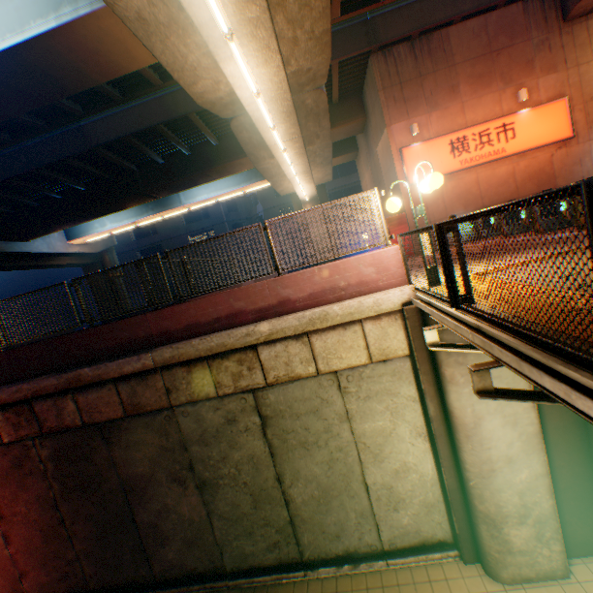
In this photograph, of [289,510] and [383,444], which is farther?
[289,510]

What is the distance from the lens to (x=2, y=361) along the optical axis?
8.06 m

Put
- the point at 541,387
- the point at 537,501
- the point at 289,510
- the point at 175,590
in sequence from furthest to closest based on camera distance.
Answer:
the point at 175,590 > the point at 289,510 > the point at 537,501 > the point at 541,387

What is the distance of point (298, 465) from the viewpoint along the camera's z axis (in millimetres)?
7316

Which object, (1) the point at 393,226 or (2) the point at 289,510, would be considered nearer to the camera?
(2) the point at 289,510

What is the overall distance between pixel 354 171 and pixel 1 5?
34.7 metres

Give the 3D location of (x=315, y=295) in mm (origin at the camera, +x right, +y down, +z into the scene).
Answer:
(423, -32, 6887)

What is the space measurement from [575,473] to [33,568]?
13700mm

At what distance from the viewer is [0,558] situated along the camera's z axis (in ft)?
28.7

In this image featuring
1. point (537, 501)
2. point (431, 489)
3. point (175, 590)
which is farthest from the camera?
point (175, 590)

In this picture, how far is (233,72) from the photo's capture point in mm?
7872

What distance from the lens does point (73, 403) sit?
25.4ft

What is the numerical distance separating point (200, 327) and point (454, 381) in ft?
18.2

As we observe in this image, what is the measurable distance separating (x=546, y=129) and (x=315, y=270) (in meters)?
13.1

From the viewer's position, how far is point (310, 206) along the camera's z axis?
27.3 m

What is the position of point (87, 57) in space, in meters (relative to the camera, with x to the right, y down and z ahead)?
(-5.41, -6.19, 8.08)

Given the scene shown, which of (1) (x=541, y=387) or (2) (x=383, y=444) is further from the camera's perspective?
(2) (x=383, y=444)

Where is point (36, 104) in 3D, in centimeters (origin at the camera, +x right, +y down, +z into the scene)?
(-769, -569, 925)

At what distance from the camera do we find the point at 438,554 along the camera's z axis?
707cm

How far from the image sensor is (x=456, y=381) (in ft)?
19.2

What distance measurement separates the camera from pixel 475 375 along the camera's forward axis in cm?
355

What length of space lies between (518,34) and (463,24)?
7.32 feet

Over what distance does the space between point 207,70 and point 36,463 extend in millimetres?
11437
